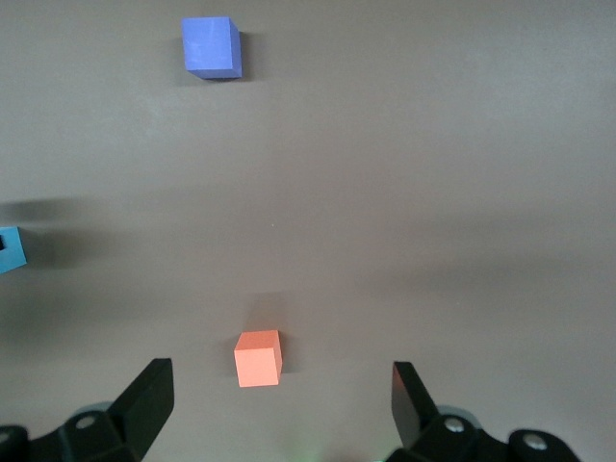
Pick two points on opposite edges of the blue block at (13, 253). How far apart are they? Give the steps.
Actual span: about 6.4 cm
Opposite edges: (13, 227), (13, 269)
Span in pixels = 269 - 227 = 42 px
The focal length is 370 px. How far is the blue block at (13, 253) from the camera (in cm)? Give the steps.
Distance from the camera = focal length * actual span / span in pixels = 370 * 6.4 / 42 = 56.4 cm
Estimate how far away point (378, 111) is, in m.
0.531
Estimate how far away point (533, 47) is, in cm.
50.8
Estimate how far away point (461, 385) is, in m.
0.631
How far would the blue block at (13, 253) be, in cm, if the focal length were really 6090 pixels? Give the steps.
Distance from the camera = focal length * actual span / span in pixels = 6090 * 6.4 / 42 = 928.0 cm
